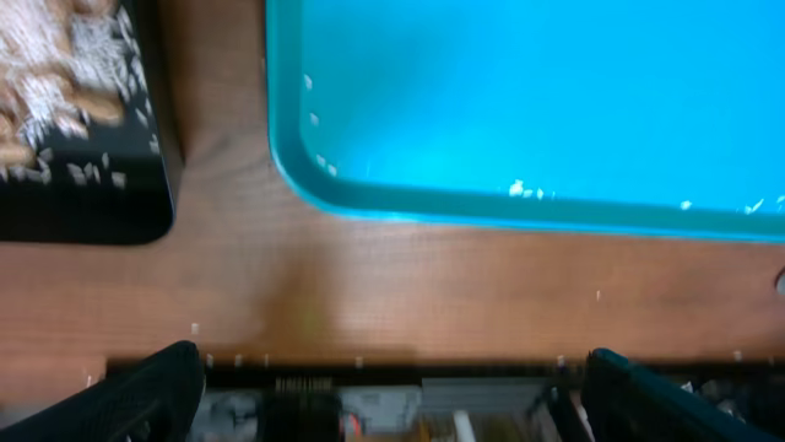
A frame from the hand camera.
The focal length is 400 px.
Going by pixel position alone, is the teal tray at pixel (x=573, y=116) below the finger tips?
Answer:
No.
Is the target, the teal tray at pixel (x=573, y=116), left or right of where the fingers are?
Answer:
Right.
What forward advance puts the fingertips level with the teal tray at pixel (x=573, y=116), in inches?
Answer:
6.2 in.
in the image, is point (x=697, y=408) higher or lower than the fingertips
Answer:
Lower.
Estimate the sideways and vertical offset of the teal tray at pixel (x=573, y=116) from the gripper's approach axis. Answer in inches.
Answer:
Right: 4.0 in / up: 1.1 in.
